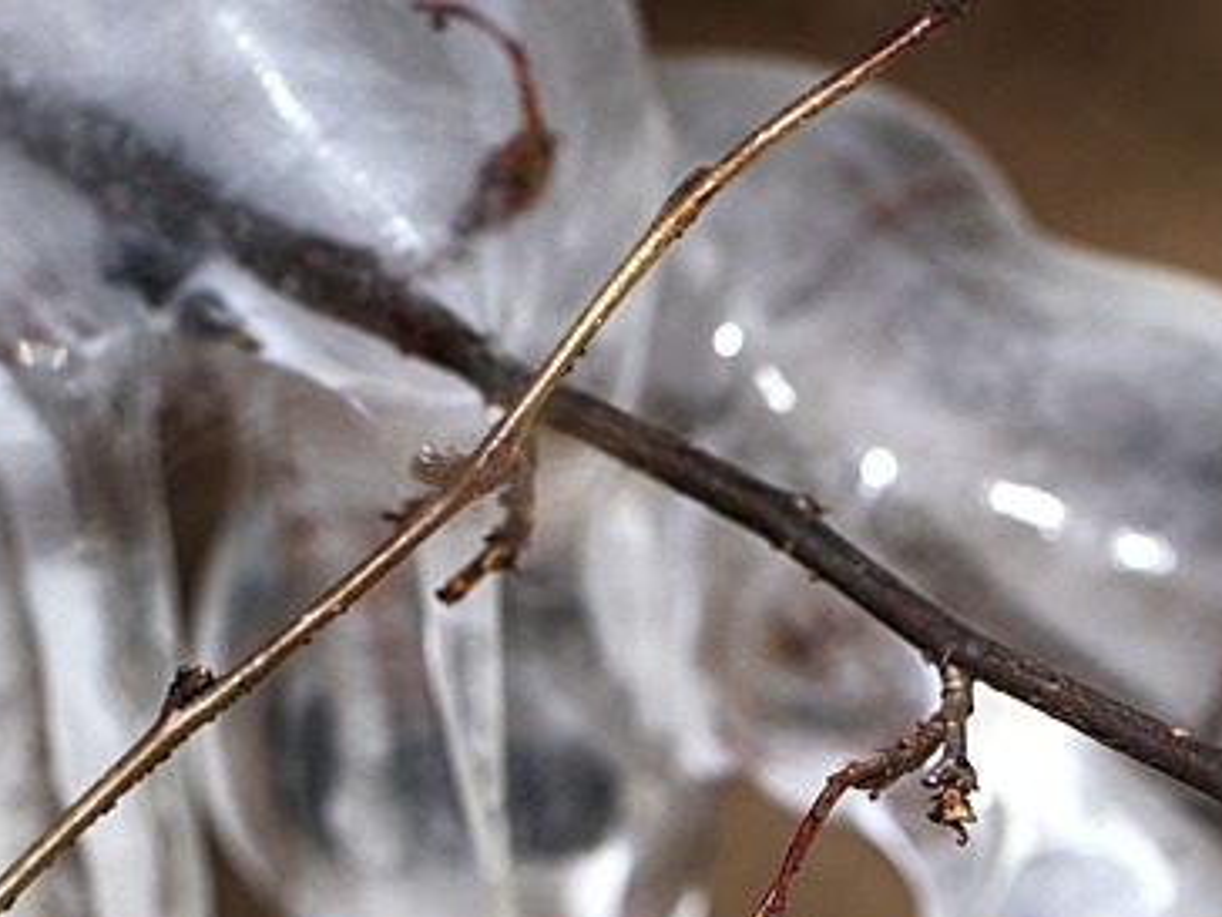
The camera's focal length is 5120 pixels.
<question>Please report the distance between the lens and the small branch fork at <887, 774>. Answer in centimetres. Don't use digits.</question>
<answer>twenty-four centimetres</answer>
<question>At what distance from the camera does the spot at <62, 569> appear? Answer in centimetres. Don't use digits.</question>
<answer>thirty centimetres</answer>
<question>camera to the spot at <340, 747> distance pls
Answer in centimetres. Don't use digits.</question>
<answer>thirty-two centimetres</answer>
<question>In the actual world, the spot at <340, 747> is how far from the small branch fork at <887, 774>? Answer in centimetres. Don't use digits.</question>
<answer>nine centimetres</answer>
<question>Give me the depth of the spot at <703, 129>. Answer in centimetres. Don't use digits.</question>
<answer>thirty-one centimetres</answer>
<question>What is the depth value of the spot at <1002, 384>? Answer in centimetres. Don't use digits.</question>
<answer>thirty-one centimetres</answer>
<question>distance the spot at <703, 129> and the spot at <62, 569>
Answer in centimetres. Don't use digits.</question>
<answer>five centimetres</answer>
